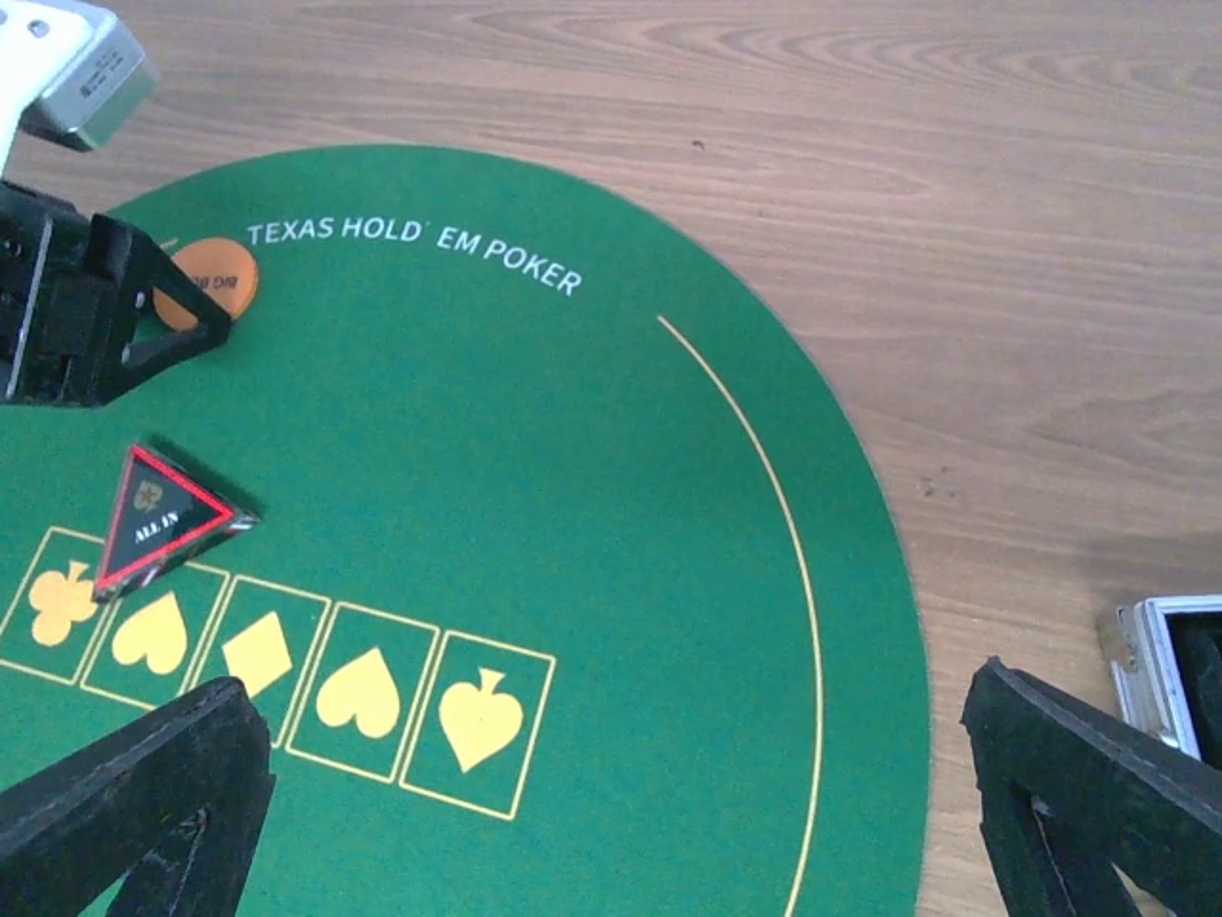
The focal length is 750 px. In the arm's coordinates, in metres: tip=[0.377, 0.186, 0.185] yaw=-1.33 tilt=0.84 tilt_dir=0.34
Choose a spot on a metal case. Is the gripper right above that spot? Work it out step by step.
Metal case: at (1165, 660)
Going straight down, the gripper lands at: (677, 740)
Error right in the picture: about 0.146 m
Error up in the picture: about 0.019 m
Picture right, in the arm's axes = (cos(yaw), sin(yaw)) = (cos(-1.33), sin(-1.33)) = (0.238, -0.971)
Picture up, in the arm's axes = (-sin(yaw), cos(yaw)) = (0.971, 0.238)
Move = error right * picture right + error up * picture up = 0.146 * (0.238, -0.971) + 0.019 * (0.971, 0.238) = (0.053, -0.137) m
New position = tip + move = (0.377, 0.186) + (0.053, -0.137) = (0.430, 0.049) m
Distance to move = sqrt(0.053^2 + (-0.137)^2) = 0.147 m
Lined up (within 0.02 m)? 0.147 >= 0.02, so no
